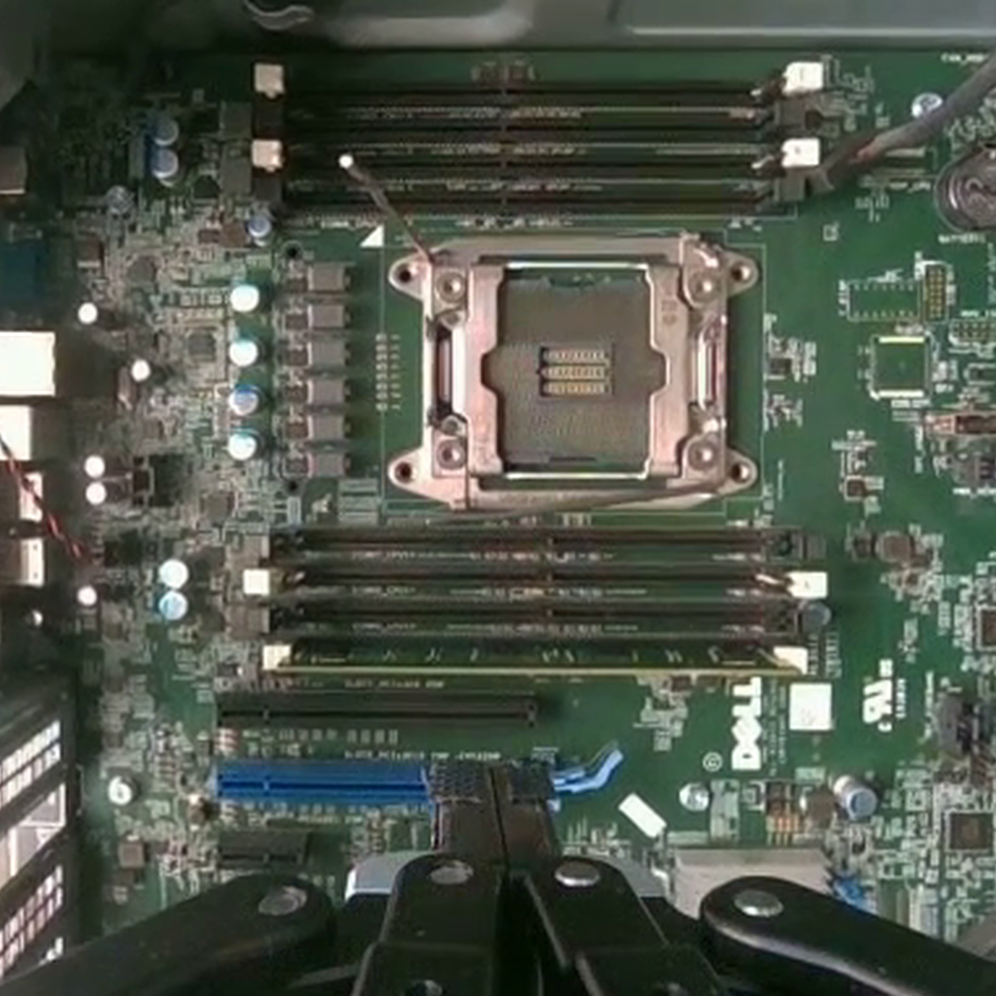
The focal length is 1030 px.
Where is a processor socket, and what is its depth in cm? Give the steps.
Position in the image: (576, 359)
Endpoints: (424, 372), (725, 372)
Size in the image = 725 - 424 = 301 px
Actual size ≈ 8.4 cm
Depth = focal length × actual size / size in the image = 1030 × 8.4 / 301 = 28.7 cm
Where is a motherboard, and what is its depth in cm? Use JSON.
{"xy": [508, 424], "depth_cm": 29.2}
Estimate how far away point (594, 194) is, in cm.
29.1
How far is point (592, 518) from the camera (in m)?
0.29
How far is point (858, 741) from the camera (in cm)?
29.4
